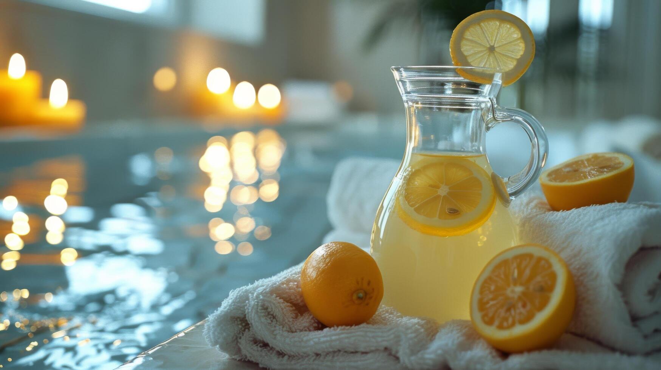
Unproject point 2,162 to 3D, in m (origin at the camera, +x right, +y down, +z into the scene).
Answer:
(-0.92, -0.06, 1.65)

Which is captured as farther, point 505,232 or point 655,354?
point 505,232

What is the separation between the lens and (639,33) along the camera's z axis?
13.6 ft

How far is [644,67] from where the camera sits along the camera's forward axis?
13.7ft

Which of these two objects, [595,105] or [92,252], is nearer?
[92,252]

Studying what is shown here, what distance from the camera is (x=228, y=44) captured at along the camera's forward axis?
4.43m

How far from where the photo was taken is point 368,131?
3.37 meters

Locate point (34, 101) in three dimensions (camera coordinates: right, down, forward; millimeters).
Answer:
(-1104, -311, 2195)

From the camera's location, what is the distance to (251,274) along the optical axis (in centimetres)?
81

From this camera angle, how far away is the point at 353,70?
5.66 metres

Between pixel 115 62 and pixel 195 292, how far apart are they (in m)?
2.74

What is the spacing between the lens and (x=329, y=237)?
826 mm

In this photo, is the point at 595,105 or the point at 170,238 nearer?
the point at 170,238

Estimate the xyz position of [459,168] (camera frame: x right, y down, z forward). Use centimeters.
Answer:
(11, -1, 49)

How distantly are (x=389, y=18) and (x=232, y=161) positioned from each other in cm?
242

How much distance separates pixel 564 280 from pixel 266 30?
16.3 feet

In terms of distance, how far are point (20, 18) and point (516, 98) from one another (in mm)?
2932

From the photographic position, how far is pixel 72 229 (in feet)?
3.50

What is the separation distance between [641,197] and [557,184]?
1.43 ft

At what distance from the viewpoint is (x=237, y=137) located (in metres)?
2.96

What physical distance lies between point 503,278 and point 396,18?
13.3 feet

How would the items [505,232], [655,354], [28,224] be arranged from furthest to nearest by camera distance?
[28,224], [505,232], [655,354]

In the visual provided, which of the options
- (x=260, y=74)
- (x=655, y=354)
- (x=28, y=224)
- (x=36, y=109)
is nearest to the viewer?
(x=655, y=354)
